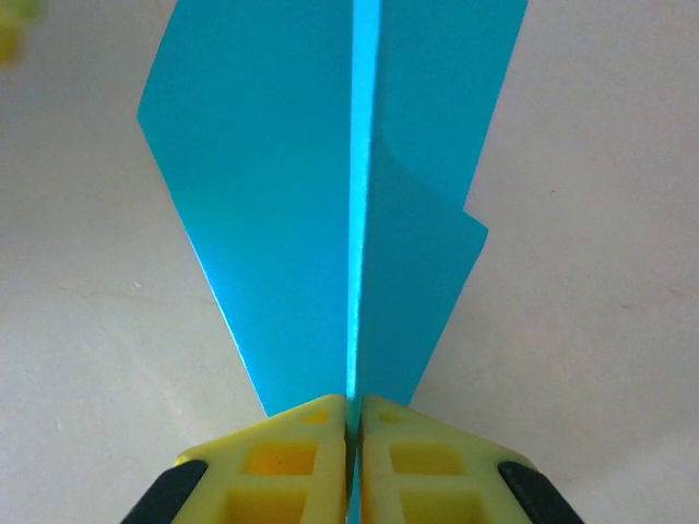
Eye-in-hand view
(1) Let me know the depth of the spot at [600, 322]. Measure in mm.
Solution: The depth of the spot at [600, 322] is 107 millimetres.
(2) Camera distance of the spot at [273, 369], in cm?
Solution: From the lens, the spot at [273, 369] is about 11.3 centimetres away.
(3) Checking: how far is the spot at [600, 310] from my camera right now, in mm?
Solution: The estimated depth of the spot at [600, 310] from the camera is 108 millimetres.
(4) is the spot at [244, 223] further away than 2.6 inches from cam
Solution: Yes
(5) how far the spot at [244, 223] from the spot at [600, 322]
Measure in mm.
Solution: The segment joining the spot at [244, 223] and the spot at [600, 322] has a length of 96 millimetres.
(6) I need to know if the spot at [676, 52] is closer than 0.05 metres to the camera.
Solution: No
